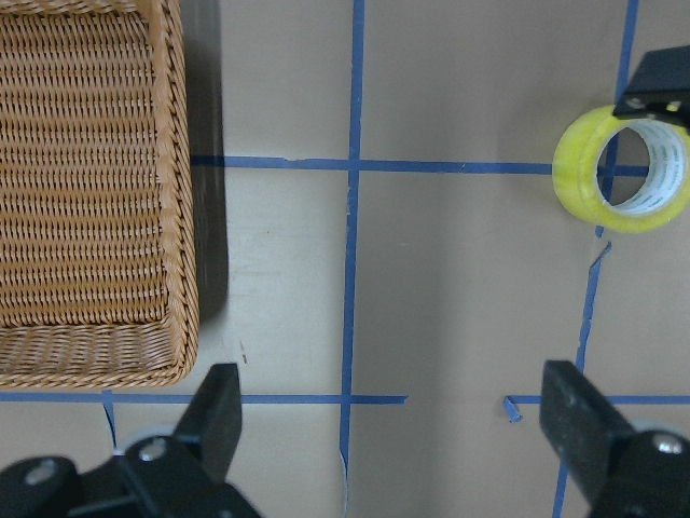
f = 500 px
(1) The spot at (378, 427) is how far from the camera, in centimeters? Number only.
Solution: 51.6
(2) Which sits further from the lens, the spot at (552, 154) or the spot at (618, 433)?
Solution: spot at (552, 154)
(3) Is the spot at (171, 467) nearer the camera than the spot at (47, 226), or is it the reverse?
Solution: spot at (171, 467)
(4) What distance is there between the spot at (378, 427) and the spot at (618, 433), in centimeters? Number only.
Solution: 43.0
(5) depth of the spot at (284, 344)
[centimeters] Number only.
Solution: 49.0
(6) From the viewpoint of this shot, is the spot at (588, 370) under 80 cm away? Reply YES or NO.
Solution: YES.
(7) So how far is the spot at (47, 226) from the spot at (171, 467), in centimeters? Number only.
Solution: 42.4
